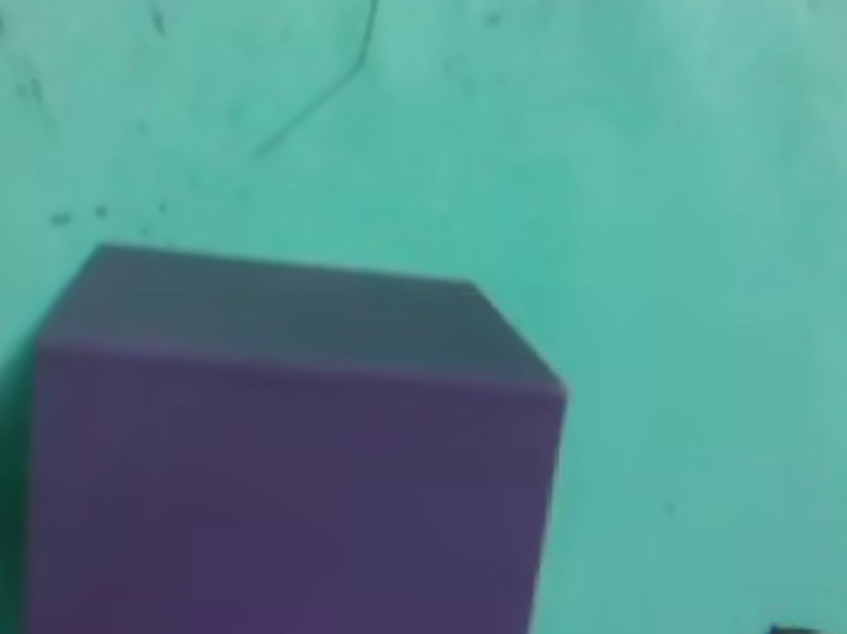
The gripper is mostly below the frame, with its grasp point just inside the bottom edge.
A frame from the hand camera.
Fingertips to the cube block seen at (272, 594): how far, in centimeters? 0.8 centimeters
